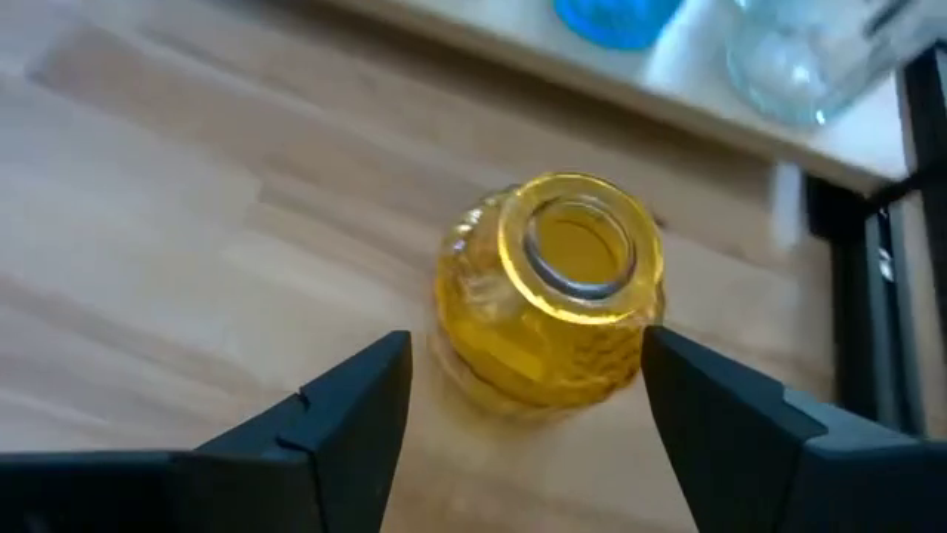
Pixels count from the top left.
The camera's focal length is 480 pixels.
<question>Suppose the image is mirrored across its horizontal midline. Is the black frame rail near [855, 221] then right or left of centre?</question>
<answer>Right</answer>
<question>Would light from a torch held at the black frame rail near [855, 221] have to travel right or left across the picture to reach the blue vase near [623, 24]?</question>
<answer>Left</answer>
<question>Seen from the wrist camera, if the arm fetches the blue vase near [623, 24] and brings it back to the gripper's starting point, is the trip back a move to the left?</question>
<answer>Yes</answer>
